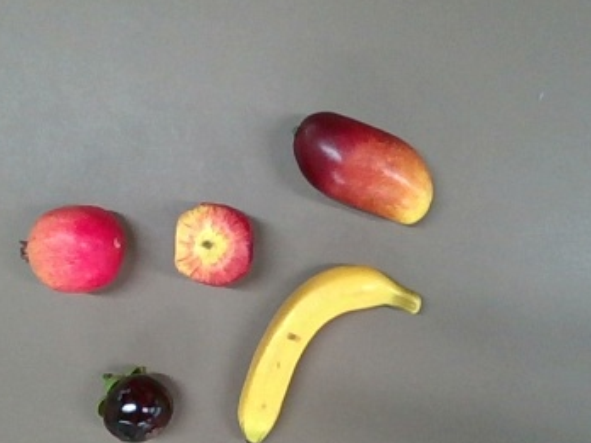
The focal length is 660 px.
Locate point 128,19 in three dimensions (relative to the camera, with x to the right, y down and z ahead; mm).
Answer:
(-145, -173, 577)

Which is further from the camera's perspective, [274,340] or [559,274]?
[559,274]

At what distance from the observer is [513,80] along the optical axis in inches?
22.88

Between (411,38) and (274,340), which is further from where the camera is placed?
(411,38)

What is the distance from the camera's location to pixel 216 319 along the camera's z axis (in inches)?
22.96

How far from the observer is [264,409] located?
1.806 ft

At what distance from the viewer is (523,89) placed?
58.1 cm

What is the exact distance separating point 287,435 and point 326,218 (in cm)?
20.0

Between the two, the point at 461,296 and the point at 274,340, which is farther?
the point at 461,296

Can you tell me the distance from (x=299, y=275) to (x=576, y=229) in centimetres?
23.7

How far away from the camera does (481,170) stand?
58.2 cm

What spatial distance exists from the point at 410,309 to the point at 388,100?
177 mm

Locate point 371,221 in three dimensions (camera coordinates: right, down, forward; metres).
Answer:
(0.064, 0.001, 0.583)

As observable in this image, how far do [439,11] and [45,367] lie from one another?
1.525 ft

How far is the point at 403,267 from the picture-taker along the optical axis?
58.3 centimetres

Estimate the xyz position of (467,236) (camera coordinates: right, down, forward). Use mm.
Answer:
(147, 15, 583)

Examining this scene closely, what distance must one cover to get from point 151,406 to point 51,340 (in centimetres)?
12.1

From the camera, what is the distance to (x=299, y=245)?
1.911 ft

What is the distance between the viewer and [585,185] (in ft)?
1.912

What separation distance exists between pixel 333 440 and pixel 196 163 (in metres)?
0.277

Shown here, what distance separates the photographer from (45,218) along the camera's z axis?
0.528 meters
